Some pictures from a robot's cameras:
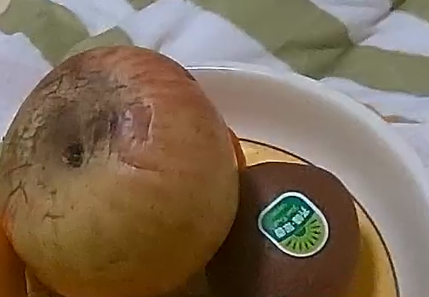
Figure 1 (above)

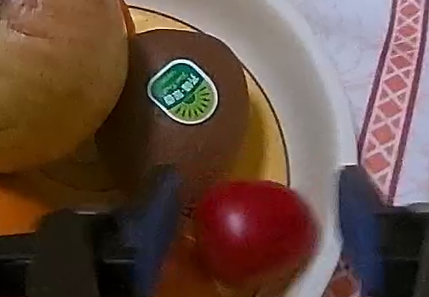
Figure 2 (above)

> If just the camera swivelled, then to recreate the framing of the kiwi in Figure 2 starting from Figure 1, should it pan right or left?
right
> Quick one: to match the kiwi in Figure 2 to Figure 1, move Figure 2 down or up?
down
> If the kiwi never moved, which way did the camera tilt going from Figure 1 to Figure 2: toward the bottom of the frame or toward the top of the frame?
toward the bottom of the frame
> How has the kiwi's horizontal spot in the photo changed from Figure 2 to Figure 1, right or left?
right
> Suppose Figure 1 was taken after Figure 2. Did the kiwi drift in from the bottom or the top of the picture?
the top
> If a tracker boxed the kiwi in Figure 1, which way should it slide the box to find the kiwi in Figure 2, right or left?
left
